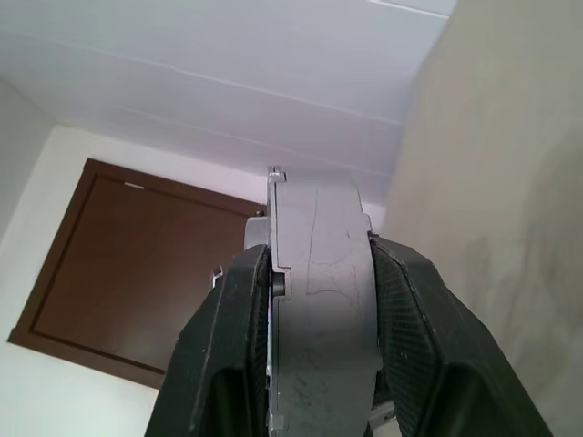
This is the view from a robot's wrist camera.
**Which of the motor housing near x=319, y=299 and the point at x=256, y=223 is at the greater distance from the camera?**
the point at x=256, y=223

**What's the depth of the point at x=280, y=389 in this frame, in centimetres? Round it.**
9 centimeters

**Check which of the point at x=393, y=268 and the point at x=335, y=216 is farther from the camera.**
the point at x=335, y=216

